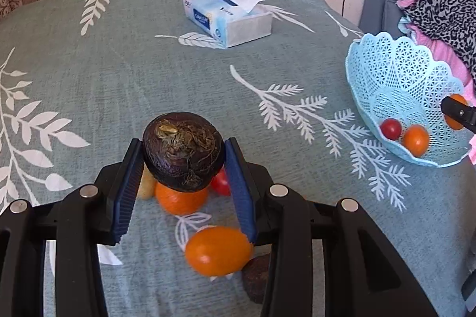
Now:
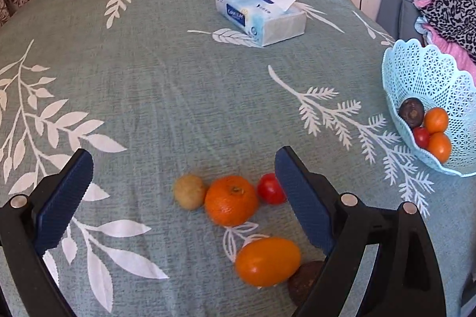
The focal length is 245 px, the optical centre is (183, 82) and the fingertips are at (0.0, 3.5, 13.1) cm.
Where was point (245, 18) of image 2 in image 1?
[210, 21]
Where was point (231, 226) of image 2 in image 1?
[182, 215]
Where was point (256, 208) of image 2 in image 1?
[207, 199]
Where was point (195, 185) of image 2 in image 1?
[147, 175]
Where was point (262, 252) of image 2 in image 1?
[211, 242]
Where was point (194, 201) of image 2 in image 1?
[146, 191]
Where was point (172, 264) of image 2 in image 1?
[126, 251]
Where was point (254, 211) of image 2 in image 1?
[206, 202]
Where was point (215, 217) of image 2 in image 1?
[164, 206]
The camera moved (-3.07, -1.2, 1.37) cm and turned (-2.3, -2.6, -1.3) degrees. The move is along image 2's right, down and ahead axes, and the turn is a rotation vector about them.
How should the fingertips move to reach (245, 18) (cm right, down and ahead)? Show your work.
Match in image 1: (210, 21)
Lens distortion: too large to triangulate
Depth by eye ≈ 32.9 cm
Right of the camera ≈ 8.8 cm
Down from the camera ≈ -9.1 cm
From the fingertips = (right, down, depth) - fingertips = (8.8, -9.1, 32.9) - (0.0, 3.5, 13.1) = (8.8, -12.6, 19.8) cm
Between the fingers? no
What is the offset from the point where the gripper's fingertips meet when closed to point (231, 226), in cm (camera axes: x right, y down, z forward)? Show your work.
Match in image 1: (182, 215)
Lens distortion: too large to triangulate
Depth by eye ≈ 15.2 cm
Right of the camera ≈ 3.5 cm
Down from the camera ≈ 10.4 cm
From the fingertips = (right, down, depth) - fingertips = (3.5, 10.4, 15.2) - (0.0, 3.5, 13.1) = (3.5, 6.9, 2.1) cm
Between the fingers? no
